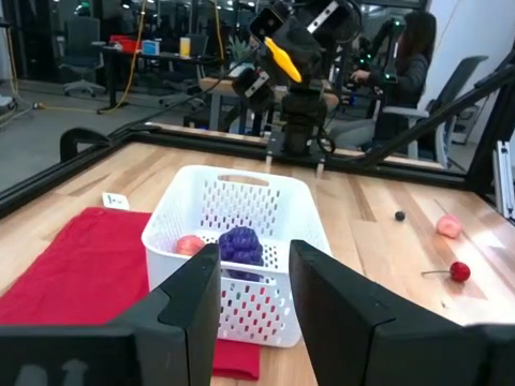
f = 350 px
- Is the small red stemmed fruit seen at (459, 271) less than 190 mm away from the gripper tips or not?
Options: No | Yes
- No
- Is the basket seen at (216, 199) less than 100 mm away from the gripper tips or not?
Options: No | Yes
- No
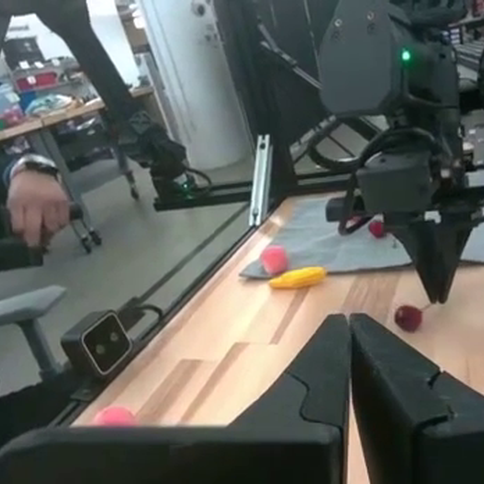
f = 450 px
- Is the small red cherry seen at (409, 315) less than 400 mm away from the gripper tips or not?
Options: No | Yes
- Yes
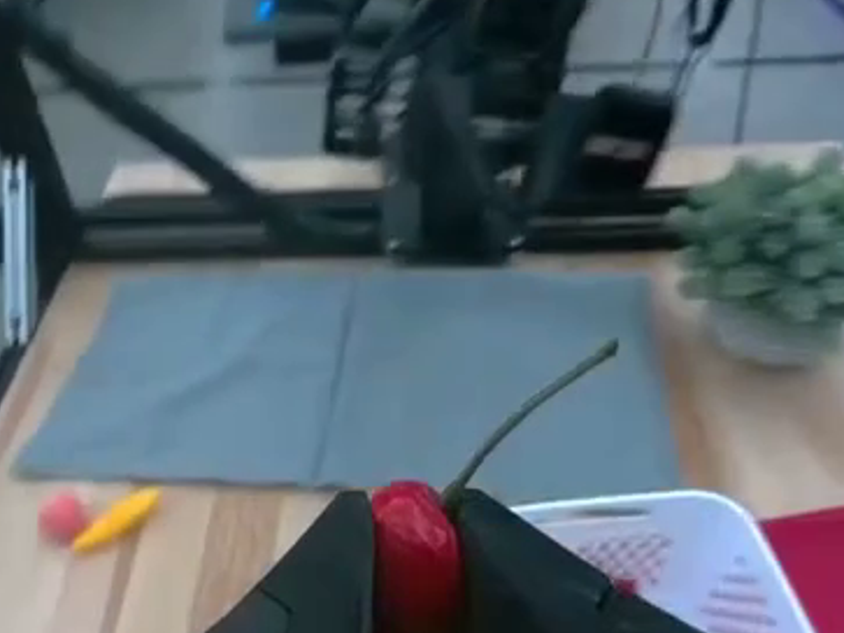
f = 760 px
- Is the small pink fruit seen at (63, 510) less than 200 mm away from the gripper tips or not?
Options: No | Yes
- No
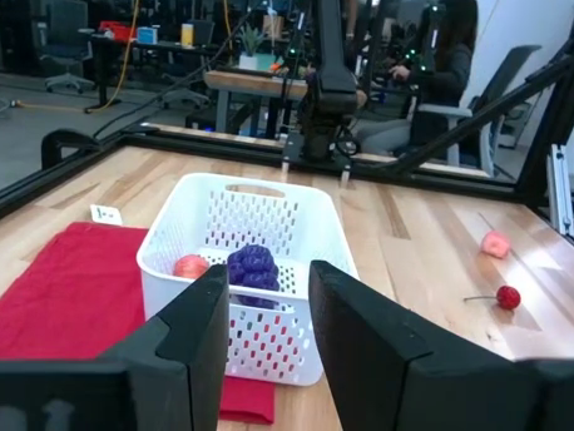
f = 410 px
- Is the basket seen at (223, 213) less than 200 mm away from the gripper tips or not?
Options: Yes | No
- No
